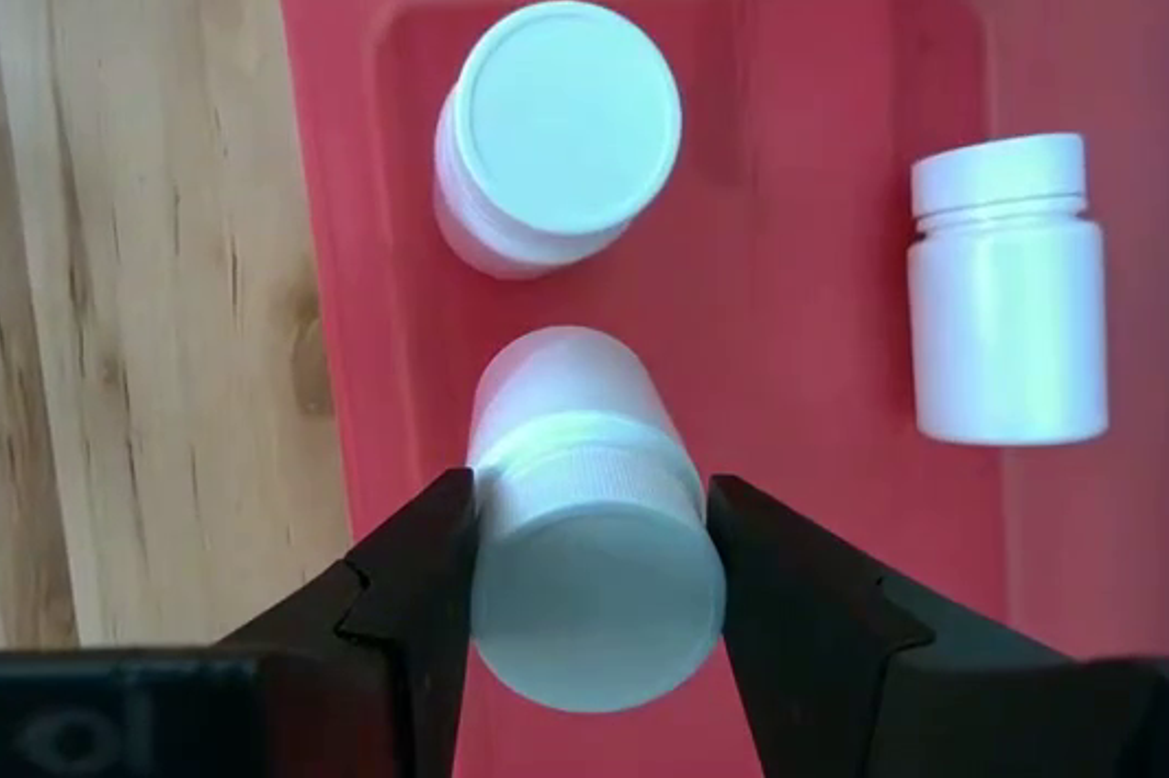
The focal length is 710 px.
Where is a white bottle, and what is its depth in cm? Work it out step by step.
Pixel: (1007, 253)
Edges: (1002, 140), (1011, 444)
Span in pixels = √((1011 - 1002)² + (444 - 140)²) = 304 px
Physical span ≈ 6.9 cm
Distance from the camera = focal length × physical span / span in pixels = 710 × 6.9 / 304 = 16.1 cm
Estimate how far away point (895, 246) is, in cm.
19.8
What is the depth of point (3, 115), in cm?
16.2
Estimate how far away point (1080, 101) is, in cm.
20.3
